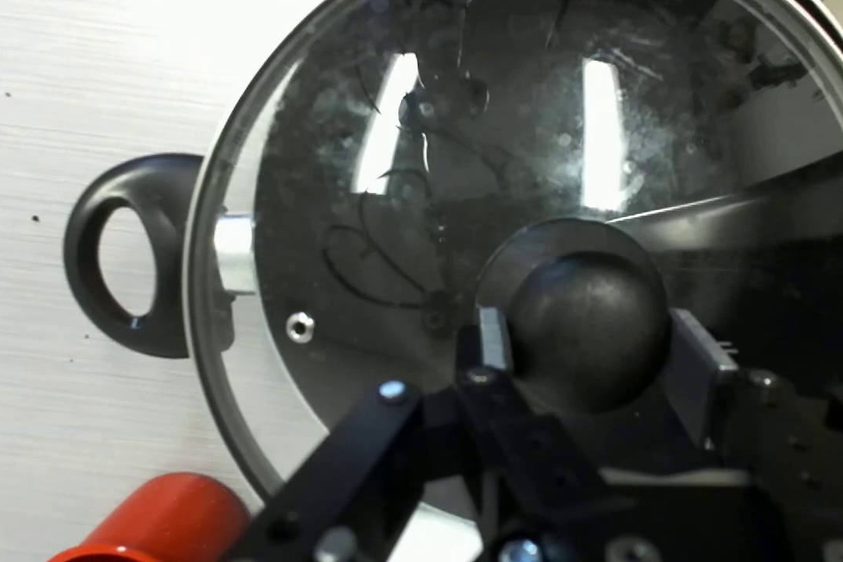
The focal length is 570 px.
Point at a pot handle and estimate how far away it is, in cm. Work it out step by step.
Location: (148, 184)
Edges: (122, 345), (136, 159)
Size in pixels = √((136 − 122)² + (345 − 159)²) = 187 px
Actual size ≈ 7.3 cm
Depth = focal length × actual size ÷ size in pixels = 570 × 7.3 ÷ 187 = 22.3 cm
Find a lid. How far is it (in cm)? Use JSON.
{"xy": [585, 162], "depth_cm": 19.5}
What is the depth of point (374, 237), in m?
0.196
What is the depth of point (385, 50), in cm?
18.7
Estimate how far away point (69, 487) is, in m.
0.367
